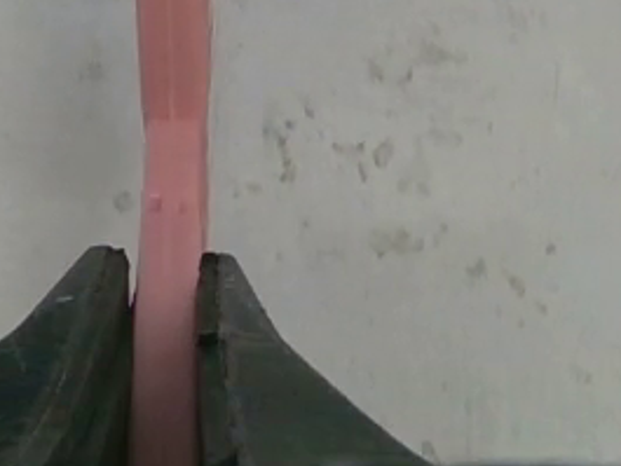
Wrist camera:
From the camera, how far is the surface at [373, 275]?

373 mm.

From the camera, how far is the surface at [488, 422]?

384 mm.

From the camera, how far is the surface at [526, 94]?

405 mm.

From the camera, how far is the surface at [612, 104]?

420 mm.

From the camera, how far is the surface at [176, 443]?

114 mm.

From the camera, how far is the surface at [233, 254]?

354 mm.

